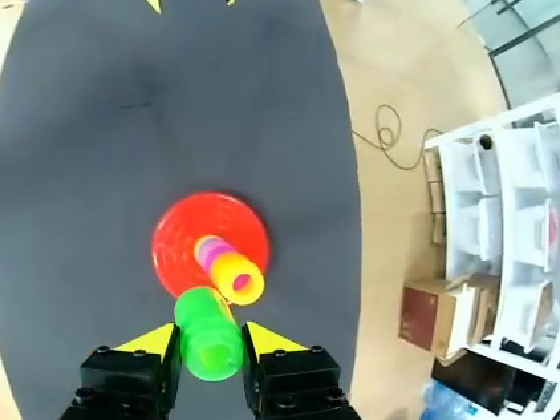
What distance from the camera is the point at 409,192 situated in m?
1.52

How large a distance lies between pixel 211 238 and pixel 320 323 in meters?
0.25

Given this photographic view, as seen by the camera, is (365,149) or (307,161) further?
(365,149)

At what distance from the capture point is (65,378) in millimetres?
312

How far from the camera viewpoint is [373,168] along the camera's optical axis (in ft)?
4.76

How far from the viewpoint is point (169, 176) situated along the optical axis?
0.39m

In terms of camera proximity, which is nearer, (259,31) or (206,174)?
(206,174)

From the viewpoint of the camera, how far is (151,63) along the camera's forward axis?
1.275 feet

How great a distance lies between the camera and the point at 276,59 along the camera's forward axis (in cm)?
45.7

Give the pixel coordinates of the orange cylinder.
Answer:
(236,278)

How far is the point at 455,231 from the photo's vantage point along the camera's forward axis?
1.43 metres

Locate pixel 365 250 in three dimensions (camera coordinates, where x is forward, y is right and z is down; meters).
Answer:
(1.414, 0.453, 0.202)

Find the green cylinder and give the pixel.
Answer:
[207,334]

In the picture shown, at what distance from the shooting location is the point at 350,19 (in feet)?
4.92

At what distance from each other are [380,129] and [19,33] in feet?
5.27

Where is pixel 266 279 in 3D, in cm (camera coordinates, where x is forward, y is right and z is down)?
(43.1, -2.0, 10.9)

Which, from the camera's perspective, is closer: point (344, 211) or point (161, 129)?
point (161, 129)

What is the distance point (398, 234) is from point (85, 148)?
59.46 inches

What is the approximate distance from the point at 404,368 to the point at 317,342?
4.963 feet
